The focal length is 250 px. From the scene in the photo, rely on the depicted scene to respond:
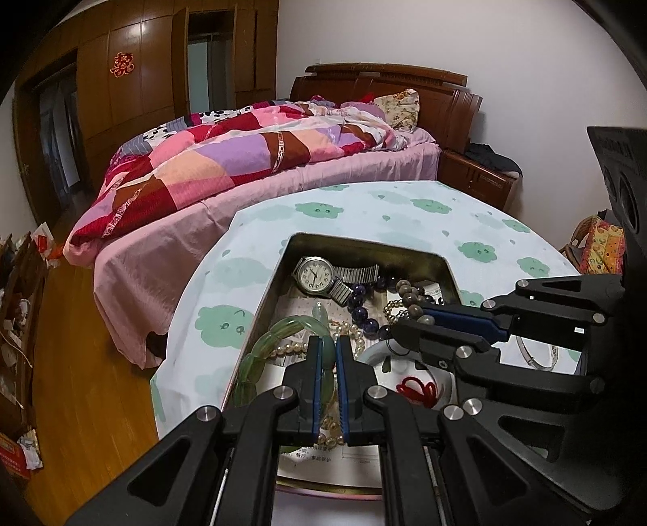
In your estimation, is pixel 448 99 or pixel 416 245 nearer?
pixel 416 245

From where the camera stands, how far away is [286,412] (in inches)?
2.87

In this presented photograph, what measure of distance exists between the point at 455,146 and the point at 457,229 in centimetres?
150.9

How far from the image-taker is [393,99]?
1.443 m

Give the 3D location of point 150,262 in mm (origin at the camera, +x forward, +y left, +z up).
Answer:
(592, 512, 47)

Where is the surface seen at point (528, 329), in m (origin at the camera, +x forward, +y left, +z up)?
(0.093, -0.102, -0.025)

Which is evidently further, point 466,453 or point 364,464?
point 364,464

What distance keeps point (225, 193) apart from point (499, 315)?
31.28 inches

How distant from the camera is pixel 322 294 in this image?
0.747 ft

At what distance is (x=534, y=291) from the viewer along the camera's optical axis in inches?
3.79

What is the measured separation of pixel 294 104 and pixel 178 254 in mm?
1282

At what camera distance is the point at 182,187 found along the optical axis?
24.93 inches

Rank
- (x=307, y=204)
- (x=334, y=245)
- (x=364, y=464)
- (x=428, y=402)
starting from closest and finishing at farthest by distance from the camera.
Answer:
(x=364, y=464)
(x=428, y=402)
(x=334, y=245)
(x=307, y=204)

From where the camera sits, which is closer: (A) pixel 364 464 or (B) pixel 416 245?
(A) pixel 364 464

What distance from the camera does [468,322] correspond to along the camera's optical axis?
108mm

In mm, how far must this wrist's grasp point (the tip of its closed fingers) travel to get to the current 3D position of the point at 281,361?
61

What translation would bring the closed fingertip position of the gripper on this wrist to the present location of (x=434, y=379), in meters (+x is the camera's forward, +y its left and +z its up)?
(0.033, -0.082, -0.041)

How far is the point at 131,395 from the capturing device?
2.103ft

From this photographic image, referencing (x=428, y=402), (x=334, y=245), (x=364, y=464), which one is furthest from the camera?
(x=334, y=245)

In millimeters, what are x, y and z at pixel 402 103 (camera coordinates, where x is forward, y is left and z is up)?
(1404, -551, 1260)

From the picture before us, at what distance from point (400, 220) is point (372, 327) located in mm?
205

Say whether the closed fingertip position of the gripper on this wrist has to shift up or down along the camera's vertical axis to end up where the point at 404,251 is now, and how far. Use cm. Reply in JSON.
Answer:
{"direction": "up", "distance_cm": 6.0}

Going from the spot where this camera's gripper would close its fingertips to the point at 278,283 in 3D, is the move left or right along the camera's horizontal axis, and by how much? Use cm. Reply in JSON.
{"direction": "left", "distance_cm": 3.8}

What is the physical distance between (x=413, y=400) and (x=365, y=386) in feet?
0.309

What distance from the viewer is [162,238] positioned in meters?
0.593

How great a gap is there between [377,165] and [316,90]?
5.662ft

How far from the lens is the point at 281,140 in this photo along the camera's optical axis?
0.853 meters
